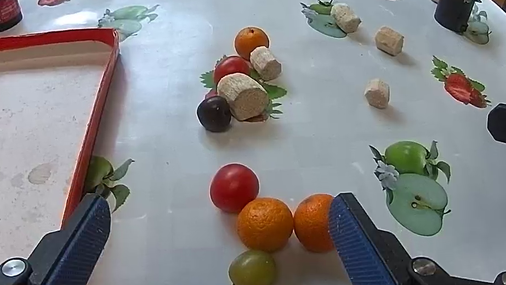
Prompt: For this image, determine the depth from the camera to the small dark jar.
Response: 395 millimetres.

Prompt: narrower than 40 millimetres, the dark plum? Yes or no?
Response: Yes.

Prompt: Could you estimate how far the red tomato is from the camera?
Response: 302 millimetres.

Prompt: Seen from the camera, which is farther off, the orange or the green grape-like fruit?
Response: The orange.

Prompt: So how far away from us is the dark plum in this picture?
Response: 268 millimetres.

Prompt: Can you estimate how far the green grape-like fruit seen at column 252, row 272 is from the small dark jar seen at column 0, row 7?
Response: 462 millimetres.

